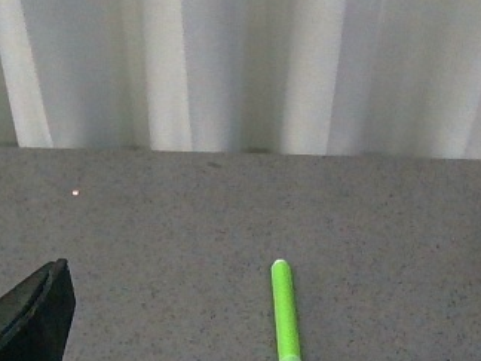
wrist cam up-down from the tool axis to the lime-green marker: down by 25 centimeters
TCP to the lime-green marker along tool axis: 23 centimeters
